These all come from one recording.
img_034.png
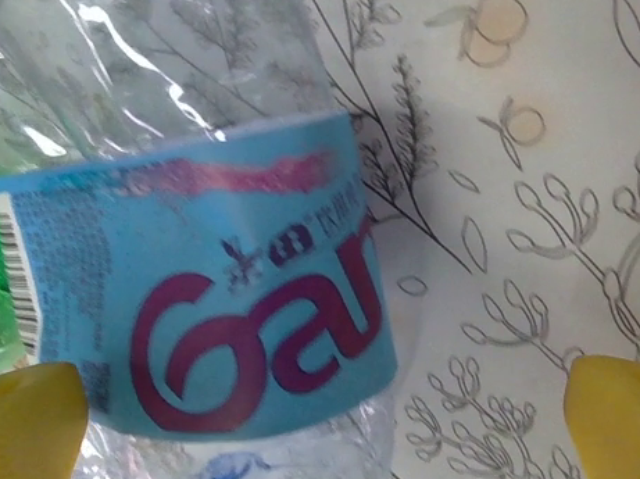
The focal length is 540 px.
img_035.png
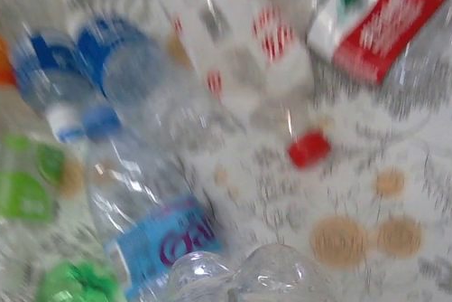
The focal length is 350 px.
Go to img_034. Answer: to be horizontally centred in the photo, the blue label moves right.
